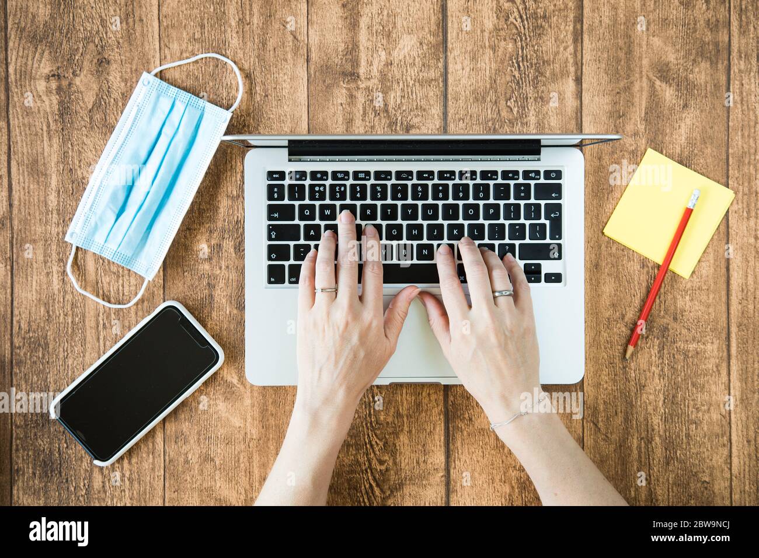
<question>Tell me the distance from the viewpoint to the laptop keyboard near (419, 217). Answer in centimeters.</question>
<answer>65.6</answer>
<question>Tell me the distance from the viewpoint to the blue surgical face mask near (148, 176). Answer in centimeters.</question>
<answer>69.8</answer>
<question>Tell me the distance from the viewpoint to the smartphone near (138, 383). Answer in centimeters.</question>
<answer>68.9</answer>
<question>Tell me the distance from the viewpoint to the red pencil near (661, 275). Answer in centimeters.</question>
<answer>68.5</answer>
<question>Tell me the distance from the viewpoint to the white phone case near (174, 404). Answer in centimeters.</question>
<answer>68.8</answer>
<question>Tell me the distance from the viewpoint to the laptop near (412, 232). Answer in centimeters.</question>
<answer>65.6</answer>
